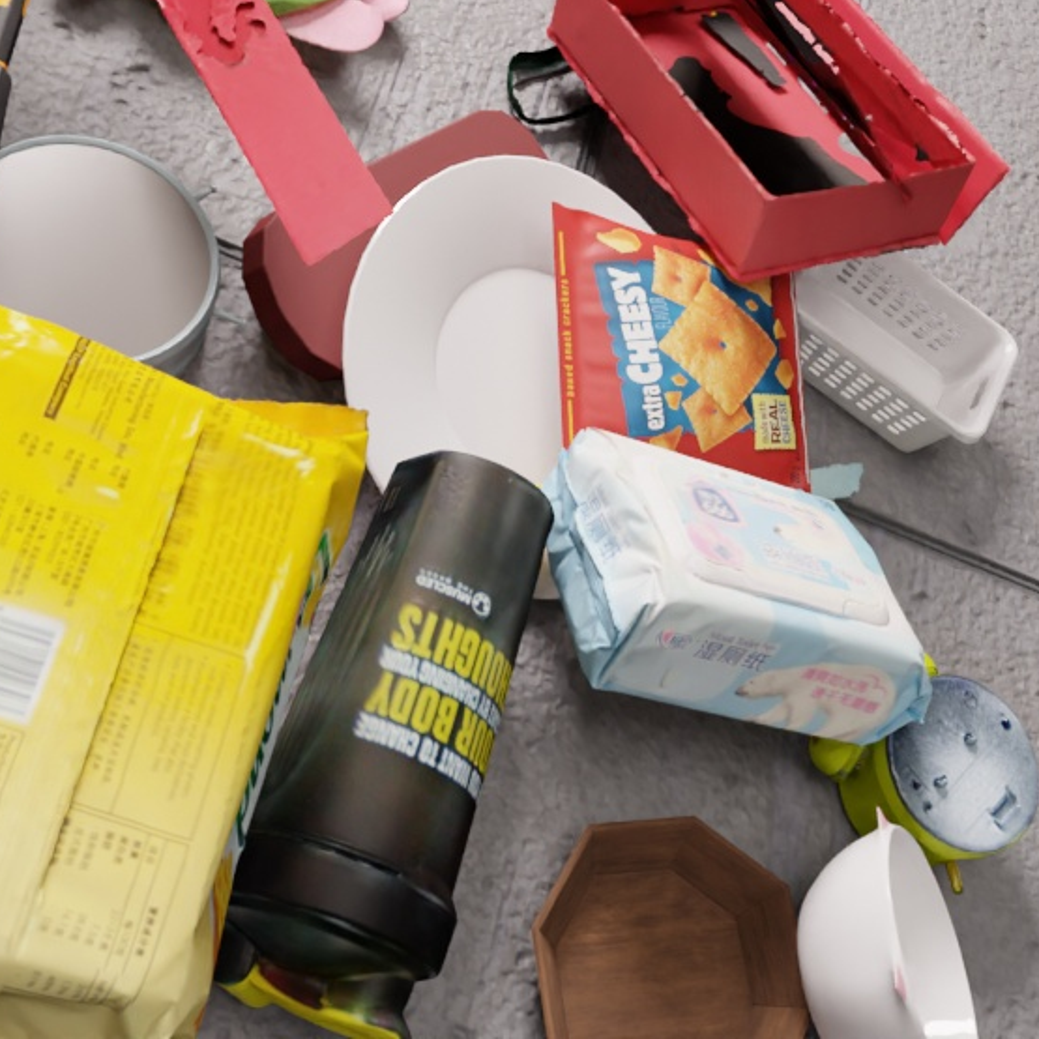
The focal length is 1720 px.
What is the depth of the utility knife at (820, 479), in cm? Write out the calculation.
Edge pixels: (547, 493), (862, 479)
Physical span across the view ≈ 15.2 cm
Span in pixels = √((862 − 547)² + (493 − 479)²) = 315 px
Depth = focal length × physical span / span in pixels = 1720 × 15.2 / 315 = 83.0 cm
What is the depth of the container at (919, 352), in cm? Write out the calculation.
Edge pixels: (796, 274), (992, 420)
Physical span across the view ≈ 13.0 cm
Span in pixels = √((992 − 796)² + (420 − 274)²) = 244 px
Depth = focal length × physical span / span in pixels = 1720 × 13.0 / 244 = 91.6 cm
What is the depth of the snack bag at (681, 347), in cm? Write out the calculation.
Edge pixels: (556, 204), (808, 489)
Physical span across the view ≈ 18.2 cm
Span in pixels = √((808 − 556)² + (489 − 204)²) = 380 px
Depth = focal length × physical span / span in pixels = 1720 × 18.2 / 380 = 82.4 cm
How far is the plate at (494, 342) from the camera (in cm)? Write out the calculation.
Edge pixels: (538, 157), (538, 487)
Physical span across the view ≈ 15.5 cm
Span in pixels = 487 − 157 = 330 px
Depth = focal length × physical span / span in pixels = 1720 × 15.5 / 330 = 80.8 cm
